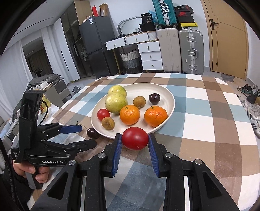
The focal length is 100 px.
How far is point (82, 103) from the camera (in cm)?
42.2
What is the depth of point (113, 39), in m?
1.721
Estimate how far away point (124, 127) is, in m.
0.249
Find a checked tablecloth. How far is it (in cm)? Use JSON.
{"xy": [203, 129], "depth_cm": 18.9}
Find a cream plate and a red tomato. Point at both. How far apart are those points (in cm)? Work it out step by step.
Cream plate: at (168, 97), depth: about 27.2 cm
Red tomato: at (134, 140), depth: about 11.7 cm
Difference in the image plane: about 12.4 cm
Depth difference = 27.2 - 11.7 = 15.5 cm
Straight-line distance = sqrt(difference in the image plane^2 + depth difference^2) = sqrt(12.4^2 + 15.5^2) = 19.8 cm
